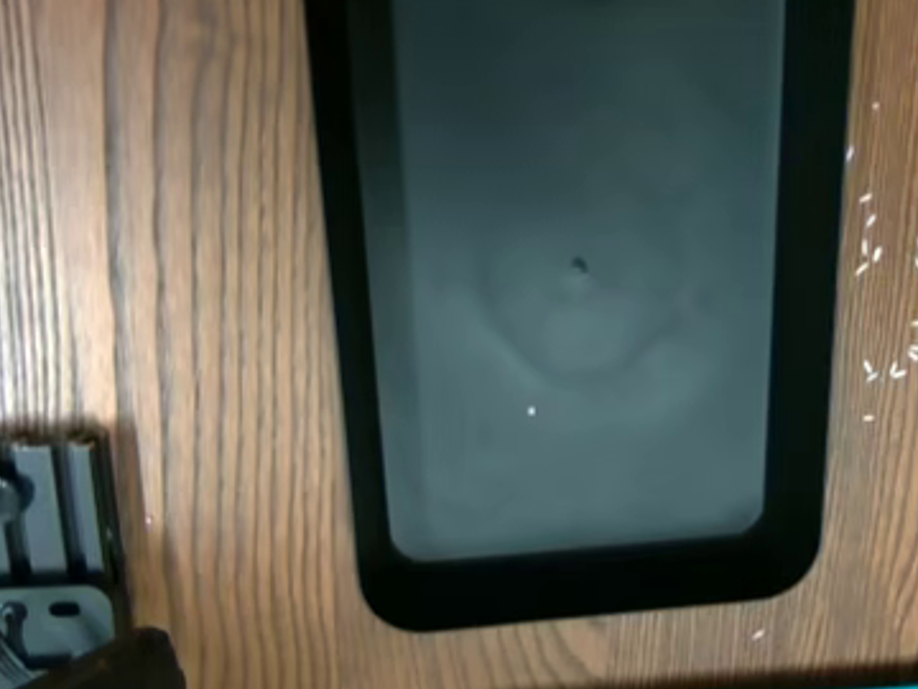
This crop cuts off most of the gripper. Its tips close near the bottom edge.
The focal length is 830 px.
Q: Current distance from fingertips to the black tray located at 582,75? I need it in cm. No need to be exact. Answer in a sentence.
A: Right now, the black tray located at 582,75 is 27cm from the gripper tips.
